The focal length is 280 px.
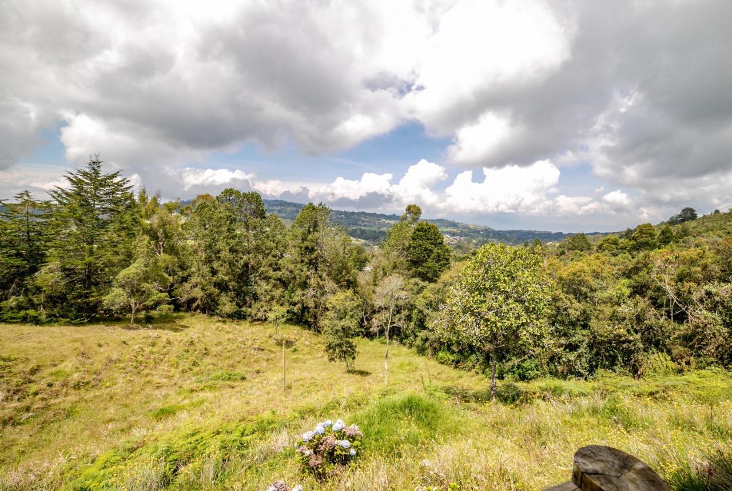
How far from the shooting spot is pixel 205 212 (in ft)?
120

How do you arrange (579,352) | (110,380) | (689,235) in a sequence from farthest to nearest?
(689,235) → (579,352) → (110,380)

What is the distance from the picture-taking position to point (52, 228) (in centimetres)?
2550

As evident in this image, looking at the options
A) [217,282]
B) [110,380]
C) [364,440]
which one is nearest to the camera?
[364,440]

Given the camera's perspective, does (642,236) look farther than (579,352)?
Yes

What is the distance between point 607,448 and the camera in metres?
1.63

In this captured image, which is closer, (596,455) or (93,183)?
(596,455)

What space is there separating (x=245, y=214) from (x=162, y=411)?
2781 cm

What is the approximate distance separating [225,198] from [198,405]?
29.4 m

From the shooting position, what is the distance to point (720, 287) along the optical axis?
16953 mm

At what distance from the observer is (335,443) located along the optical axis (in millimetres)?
4594

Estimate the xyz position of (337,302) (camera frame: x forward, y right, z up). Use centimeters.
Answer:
(2592, -265, -535)

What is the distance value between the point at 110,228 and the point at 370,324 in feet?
106

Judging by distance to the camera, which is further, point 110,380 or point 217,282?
point 217,282

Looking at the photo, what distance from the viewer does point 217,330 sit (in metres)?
29.0

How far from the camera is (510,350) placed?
12555 mm

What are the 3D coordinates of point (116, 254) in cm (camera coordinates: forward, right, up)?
(2844, -2558, -88)

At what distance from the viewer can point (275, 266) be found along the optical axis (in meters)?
38.8

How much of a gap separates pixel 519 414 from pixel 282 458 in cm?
609

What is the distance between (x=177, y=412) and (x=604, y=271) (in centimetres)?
3618

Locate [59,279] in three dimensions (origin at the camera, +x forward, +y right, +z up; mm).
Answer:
(23859, -26389, -2957)

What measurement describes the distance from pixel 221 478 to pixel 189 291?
1307 inches

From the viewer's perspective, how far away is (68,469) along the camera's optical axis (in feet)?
26.9
